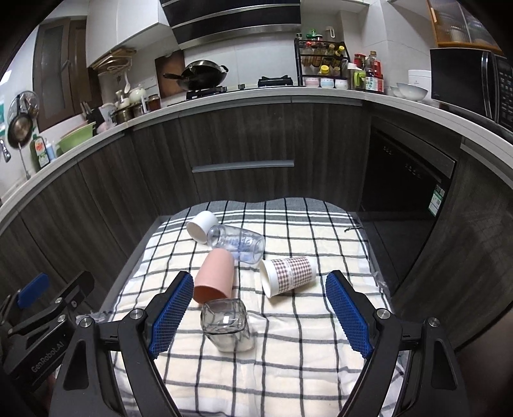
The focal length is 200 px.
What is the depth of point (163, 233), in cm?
54.6
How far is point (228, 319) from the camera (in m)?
0.24
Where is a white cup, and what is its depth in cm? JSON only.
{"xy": [202, 225], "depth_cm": 46.1}
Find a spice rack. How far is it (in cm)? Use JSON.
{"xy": [324, 61], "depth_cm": 93.4}
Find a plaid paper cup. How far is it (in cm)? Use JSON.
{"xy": [287, 275], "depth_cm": 32.9}
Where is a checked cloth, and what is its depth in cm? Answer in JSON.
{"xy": [305, 321], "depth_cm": 30.7}
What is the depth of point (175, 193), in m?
1.22
